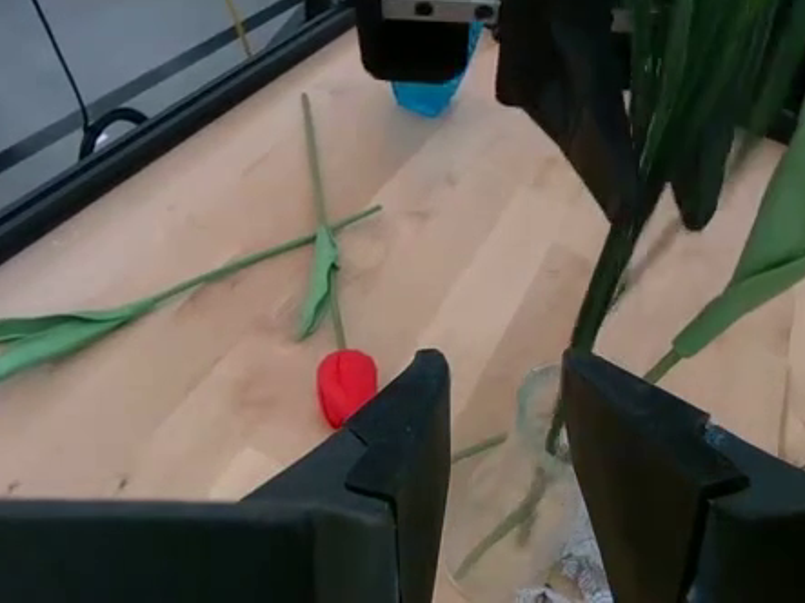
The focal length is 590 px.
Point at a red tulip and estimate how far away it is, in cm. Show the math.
Pixel: (347, 373)
Edges: (320, 404), (369, 356)
Size in pixels = √((369 − 320)² + (404 − 356)²) = 69 px
True size ≈ 3.8 cm
Depth = focal length × true size / size in pixels = 590 × 3.8 / 69 = 32.5 cm
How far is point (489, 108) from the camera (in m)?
0.578
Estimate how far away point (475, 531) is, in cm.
31.3
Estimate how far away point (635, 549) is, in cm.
7.5
